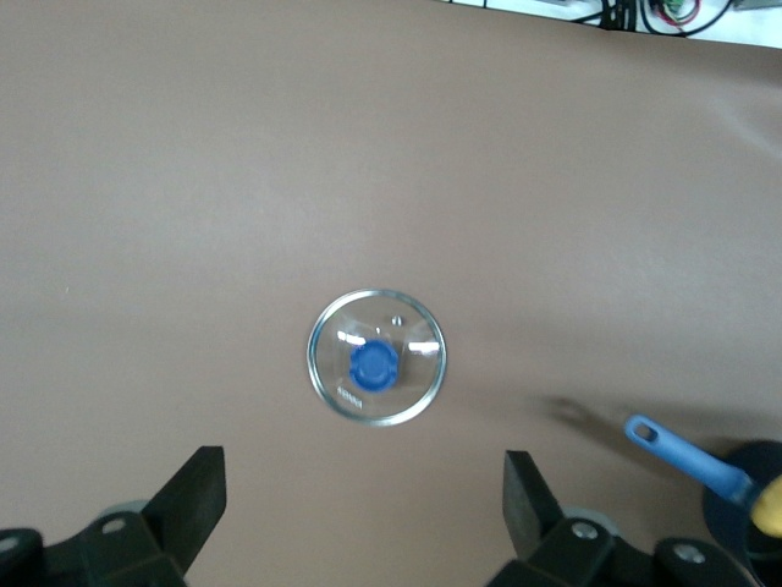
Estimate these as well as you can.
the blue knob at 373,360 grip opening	5.3 cm
